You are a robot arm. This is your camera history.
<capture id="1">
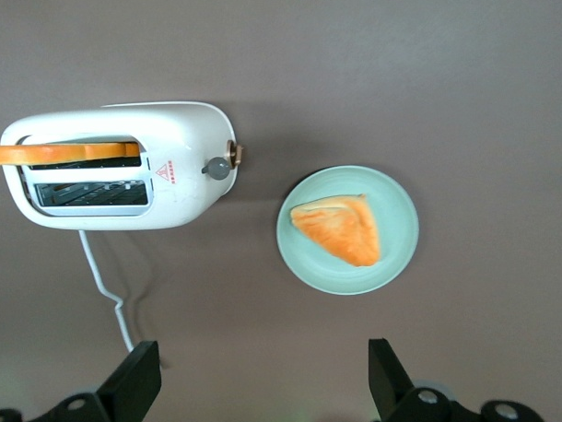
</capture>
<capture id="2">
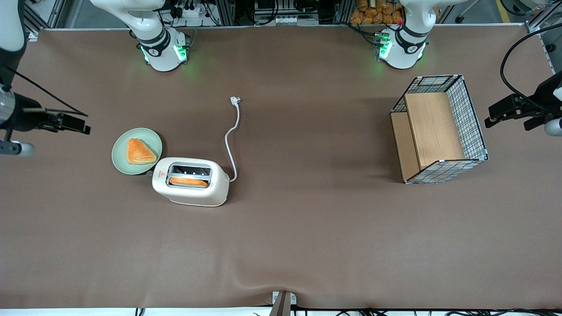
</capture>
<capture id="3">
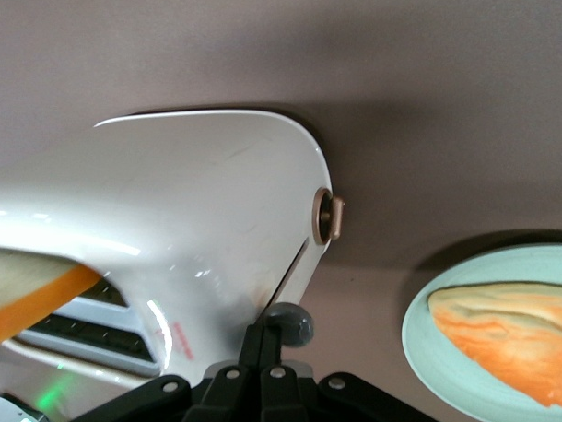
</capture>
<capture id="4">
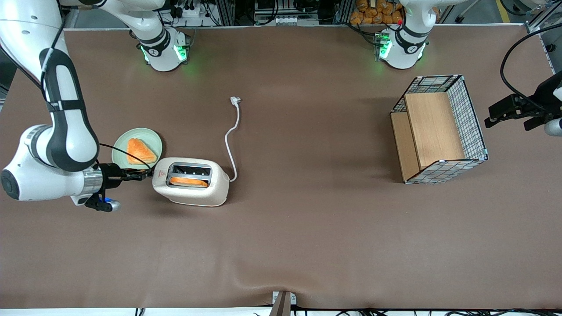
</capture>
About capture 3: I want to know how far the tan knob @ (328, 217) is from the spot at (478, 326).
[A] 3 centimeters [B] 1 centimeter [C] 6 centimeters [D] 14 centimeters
D
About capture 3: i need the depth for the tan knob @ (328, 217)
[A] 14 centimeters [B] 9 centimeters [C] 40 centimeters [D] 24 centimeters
D
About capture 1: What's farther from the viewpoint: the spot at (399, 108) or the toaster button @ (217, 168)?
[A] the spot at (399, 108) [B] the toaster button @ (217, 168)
A
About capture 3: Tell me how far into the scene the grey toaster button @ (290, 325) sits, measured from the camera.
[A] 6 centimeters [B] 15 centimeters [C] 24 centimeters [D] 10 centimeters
B
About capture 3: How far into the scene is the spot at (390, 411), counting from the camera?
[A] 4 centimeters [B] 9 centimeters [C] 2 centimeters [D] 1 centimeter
B
